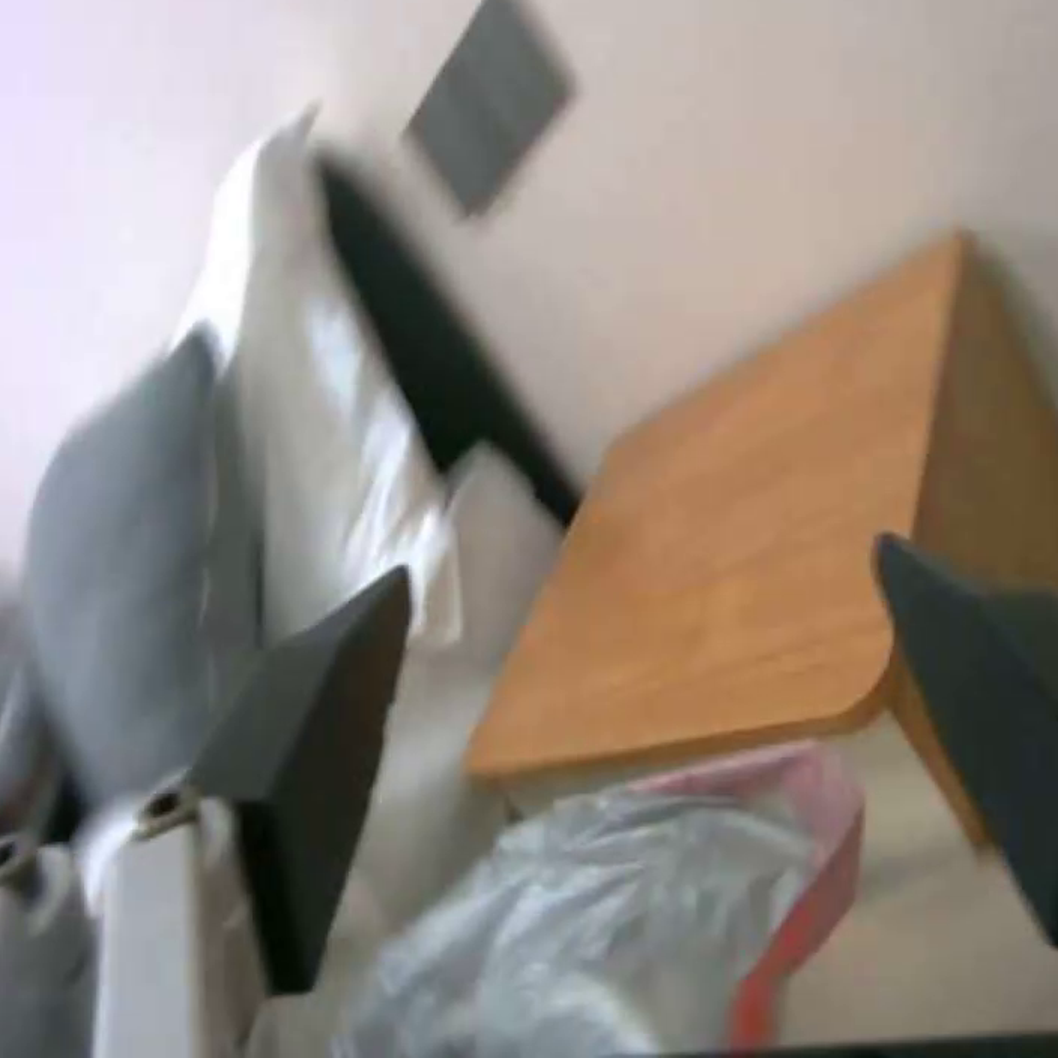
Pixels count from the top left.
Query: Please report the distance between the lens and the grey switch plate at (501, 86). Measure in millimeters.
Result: The range from the camera to the grey switch plate at (501, 86) is 658 millimeters.
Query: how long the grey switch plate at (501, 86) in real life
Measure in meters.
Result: Physically, the grey switch plate at (501, 86) is about 0.160 meters in length.
